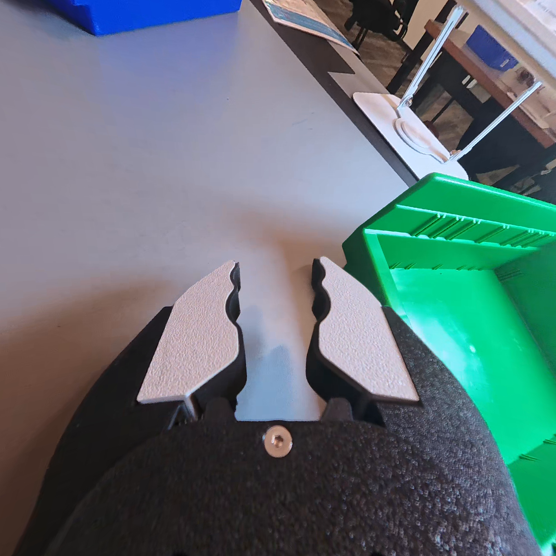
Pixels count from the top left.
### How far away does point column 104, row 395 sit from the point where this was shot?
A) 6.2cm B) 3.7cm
A

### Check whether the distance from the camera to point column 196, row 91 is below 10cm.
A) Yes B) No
B

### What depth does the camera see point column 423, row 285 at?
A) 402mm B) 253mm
B

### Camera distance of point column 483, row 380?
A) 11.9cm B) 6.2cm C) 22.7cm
C

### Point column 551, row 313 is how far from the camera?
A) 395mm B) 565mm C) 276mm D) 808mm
C

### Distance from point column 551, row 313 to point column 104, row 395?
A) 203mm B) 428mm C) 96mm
B

